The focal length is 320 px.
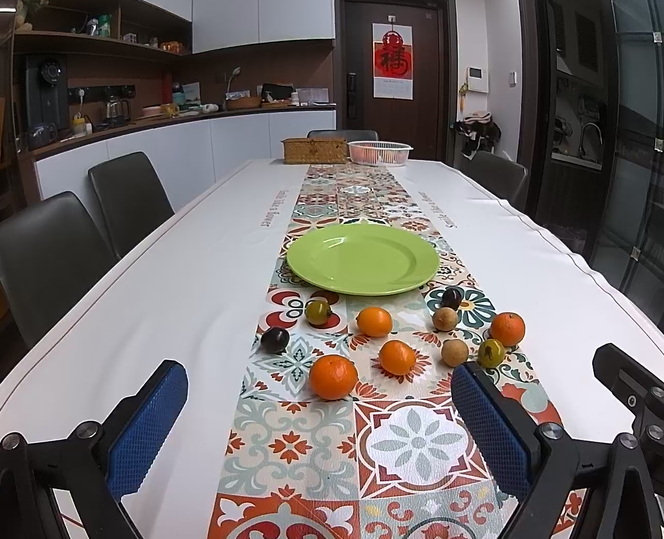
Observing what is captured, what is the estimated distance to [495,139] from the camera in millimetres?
2067

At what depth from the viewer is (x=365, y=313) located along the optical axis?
0.333m

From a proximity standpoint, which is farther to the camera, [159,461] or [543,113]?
[543,113]

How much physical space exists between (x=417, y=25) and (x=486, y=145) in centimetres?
120.9

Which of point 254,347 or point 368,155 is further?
point 368,155

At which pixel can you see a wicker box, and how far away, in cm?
(315, 149), 123.0 cm

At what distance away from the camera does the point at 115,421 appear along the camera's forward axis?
0.064 m

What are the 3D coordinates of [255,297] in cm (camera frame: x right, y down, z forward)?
(-9.8, 3.6, 40.3)

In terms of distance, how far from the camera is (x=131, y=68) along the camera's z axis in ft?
4.888

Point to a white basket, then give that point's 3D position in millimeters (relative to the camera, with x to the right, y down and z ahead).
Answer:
(379,151), at (193, -469, 1204)

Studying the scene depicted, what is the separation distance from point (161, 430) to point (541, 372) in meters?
0.340

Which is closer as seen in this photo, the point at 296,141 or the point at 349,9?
the point at 296,141

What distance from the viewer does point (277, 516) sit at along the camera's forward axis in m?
0.165

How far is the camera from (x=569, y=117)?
2092mm

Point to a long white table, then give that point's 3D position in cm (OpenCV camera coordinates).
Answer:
(197, 272), at (-20.5, 0.5, 46.0)

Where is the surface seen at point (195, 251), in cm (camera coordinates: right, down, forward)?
(-24.2, -3.3, 53.1)

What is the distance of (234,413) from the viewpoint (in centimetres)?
24.4

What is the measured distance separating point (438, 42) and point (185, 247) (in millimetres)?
2748

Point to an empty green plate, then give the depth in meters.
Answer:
(363,258), 0.487 meters

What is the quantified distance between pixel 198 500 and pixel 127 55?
2232 mm

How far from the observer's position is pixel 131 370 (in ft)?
0.903
